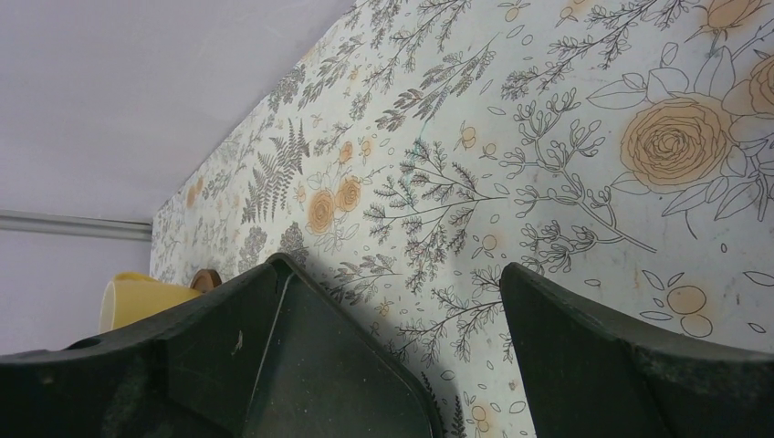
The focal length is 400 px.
[request] what sideways move puts the gripper in line with the yellow mug seen at column 138, row 297? Reply in plain English.
[reply] Best guess: 0.285 m left.
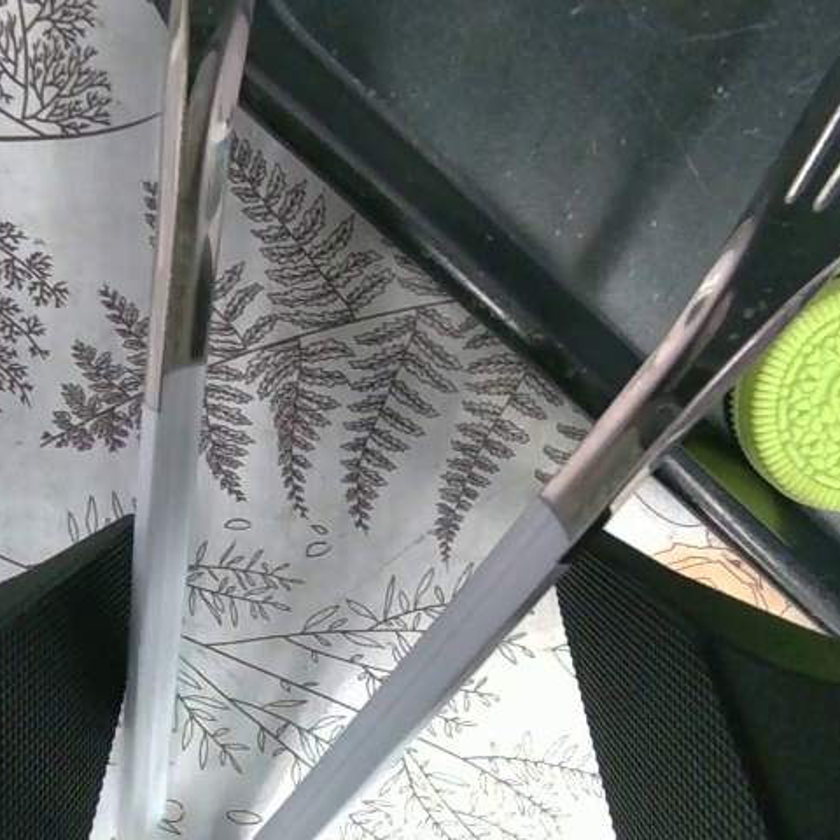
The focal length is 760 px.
[request] what sideways move puts the gripper in line with the tray seen at column 545, row 132? Reply in plain English.
[reply] Best guess: 0.034 m right.
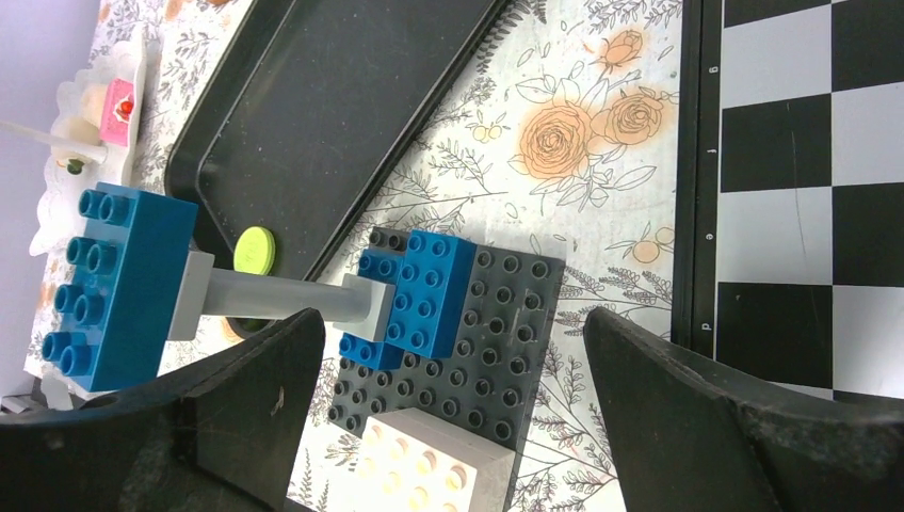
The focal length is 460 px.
[request] what sideways move puts the gripper in line with the tray seen at column 337, row 72? Reply in plain English.
[reply] Best guess: 0.091 m left.
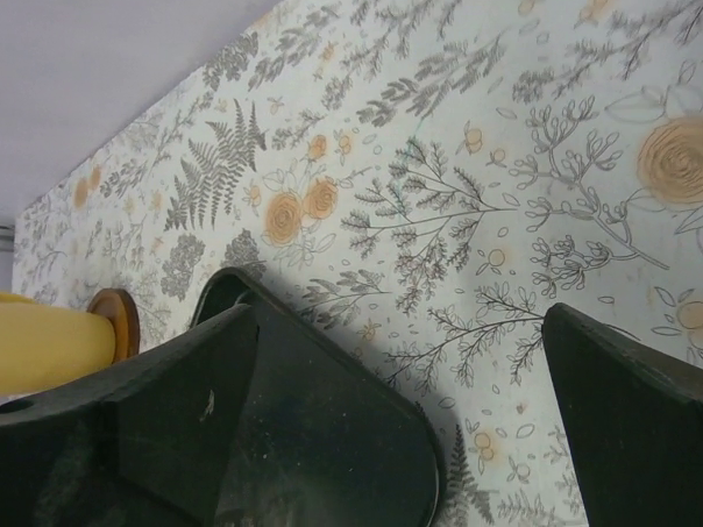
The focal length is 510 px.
[request] what sideways move puts the gripper in line with the yellow mug seen at column 36, row 346? Reply in plain English.
[reply] Best guess: 0.313 m left.
